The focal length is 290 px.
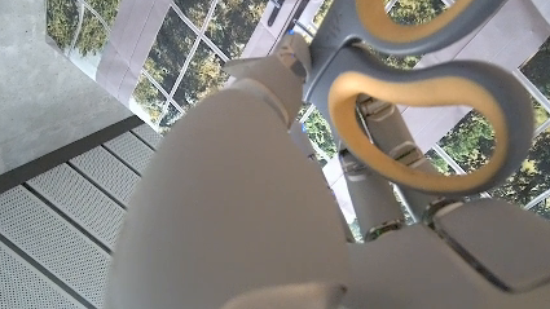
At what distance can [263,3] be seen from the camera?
687 millimetres

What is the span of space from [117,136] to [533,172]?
192.3 centimetres

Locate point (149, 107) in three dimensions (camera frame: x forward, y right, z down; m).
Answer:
(0.916, -0.373, -0.127)

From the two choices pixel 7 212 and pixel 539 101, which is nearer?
pixel 539 101

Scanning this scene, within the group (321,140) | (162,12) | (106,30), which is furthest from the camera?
(106,30)

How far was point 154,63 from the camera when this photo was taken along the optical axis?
2.849 ft

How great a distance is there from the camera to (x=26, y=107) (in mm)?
1297

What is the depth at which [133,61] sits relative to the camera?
35.54 inches

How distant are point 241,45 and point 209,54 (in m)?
0.10

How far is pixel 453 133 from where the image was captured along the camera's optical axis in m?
0.62

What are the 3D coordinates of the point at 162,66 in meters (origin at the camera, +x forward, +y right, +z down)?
(0.859, -0.313, -0.226)

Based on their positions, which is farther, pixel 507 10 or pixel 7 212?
pixel 7 212

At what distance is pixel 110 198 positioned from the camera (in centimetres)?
151.8

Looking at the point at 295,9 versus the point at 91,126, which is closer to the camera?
the point at 295,9

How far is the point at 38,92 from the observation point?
1296 mm

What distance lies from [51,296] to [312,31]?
130.0 centimetres

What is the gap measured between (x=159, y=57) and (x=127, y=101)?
193 mm

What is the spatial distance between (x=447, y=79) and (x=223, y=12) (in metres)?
0.74

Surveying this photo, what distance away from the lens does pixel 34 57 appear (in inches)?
47.03

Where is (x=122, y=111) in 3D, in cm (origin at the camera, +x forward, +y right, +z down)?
(185.7, -91.6, -23.3)

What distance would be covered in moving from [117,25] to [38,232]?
0.92 metres

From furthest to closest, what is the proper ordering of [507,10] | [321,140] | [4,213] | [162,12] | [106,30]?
[4,213], [106,30], [162,12], [321,140], [507,10]

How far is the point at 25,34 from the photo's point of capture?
3.660 feet
